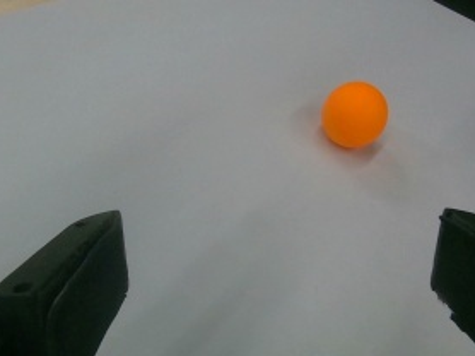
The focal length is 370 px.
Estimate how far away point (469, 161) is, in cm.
25.0
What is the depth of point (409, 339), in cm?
17.2
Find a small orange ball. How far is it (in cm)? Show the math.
Position in the image: (354, 115)
Edges: (322, 115), (387, 115)
Span in pixels = 387 - 322 = 65 px
Physical span ~ 3.7 cm
Distance = focal length * physical span / span in pixels = 370 * 3.7 / 65 = 21.1 cm
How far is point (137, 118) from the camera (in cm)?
22.8
